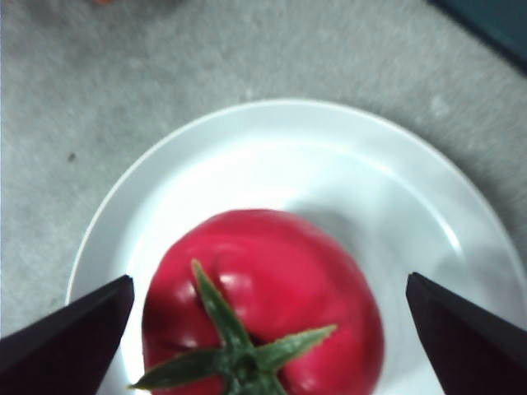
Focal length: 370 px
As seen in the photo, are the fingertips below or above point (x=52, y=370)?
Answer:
above
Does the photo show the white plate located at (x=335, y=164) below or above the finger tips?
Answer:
above
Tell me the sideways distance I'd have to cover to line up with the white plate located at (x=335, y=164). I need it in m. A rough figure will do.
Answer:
right: 0.03
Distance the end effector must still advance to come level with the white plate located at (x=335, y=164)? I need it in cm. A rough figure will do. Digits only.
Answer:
5
